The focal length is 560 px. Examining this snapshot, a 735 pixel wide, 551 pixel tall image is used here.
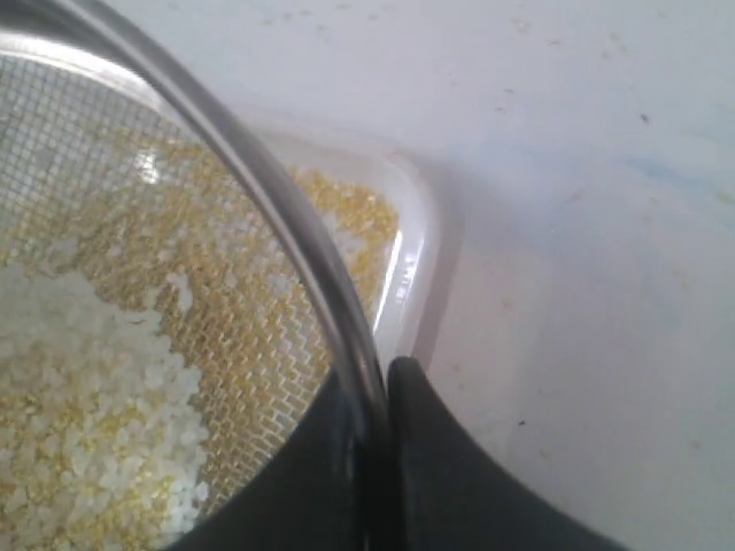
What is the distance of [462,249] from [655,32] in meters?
0.089

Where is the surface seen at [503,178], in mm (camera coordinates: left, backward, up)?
(-44, -183, 24)

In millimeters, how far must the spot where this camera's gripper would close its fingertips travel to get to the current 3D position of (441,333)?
71

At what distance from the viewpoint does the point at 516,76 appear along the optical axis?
18.2cm

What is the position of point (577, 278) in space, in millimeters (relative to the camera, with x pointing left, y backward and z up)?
(-67, -181, -8)

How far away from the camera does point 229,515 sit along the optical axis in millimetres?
66

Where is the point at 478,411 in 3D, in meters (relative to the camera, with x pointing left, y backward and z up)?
(-0.037, -0.186, -0.052)

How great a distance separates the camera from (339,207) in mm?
189

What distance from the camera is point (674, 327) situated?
17.8cm

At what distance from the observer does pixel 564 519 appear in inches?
2.50

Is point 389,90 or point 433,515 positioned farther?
point 389,90

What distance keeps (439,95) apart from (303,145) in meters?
0.048

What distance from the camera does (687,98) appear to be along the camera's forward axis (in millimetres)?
176

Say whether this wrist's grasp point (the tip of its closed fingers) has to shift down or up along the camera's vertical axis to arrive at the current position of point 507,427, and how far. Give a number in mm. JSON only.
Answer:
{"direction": "down", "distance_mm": 23}

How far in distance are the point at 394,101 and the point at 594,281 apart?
8.7cm

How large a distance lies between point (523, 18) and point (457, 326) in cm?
10.1

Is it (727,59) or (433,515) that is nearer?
(433,515)

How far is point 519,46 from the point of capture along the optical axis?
0.182 m

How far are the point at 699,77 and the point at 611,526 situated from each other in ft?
0.469

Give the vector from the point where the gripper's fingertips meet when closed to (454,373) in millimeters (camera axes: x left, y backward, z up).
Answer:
(-27, -67, -6)

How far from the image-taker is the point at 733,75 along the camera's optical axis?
0.569 feet

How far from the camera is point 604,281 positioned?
18.0 centimetres

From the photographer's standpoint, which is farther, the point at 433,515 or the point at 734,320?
the point at 734,320

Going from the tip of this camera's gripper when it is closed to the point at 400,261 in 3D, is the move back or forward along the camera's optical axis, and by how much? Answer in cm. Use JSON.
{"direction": "forward", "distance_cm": 6.5}

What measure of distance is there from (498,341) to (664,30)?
0.109 m
